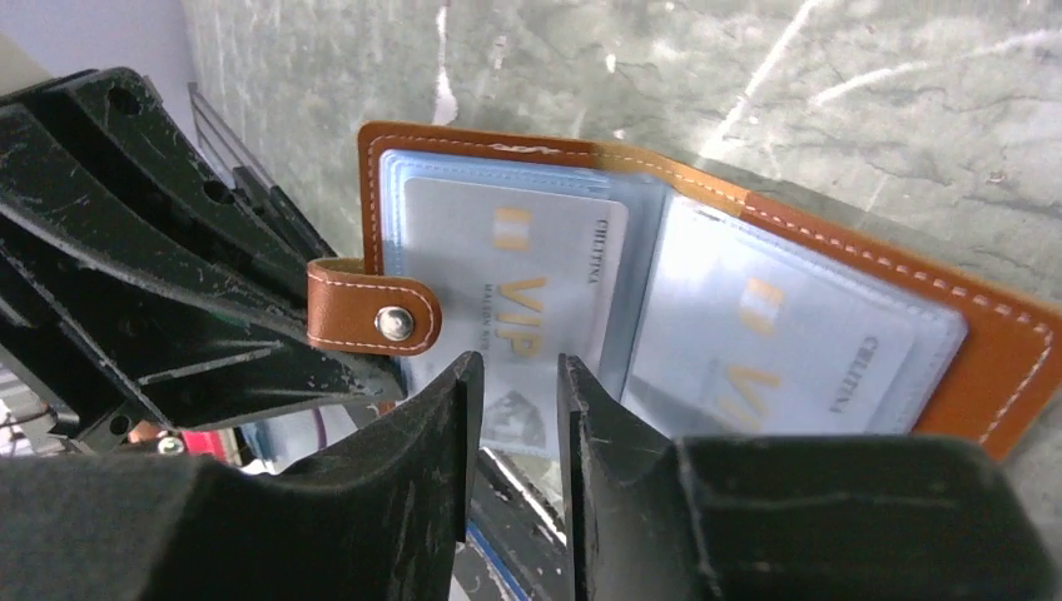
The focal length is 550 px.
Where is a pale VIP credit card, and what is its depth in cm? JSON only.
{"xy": [790, 347], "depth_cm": 11.1}
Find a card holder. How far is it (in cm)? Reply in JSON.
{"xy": [1001, 376], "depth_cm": 8.9}
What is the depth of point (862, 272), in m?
0.100
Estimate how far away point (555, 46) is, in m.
0.153
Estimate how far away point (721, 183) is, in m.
0.118
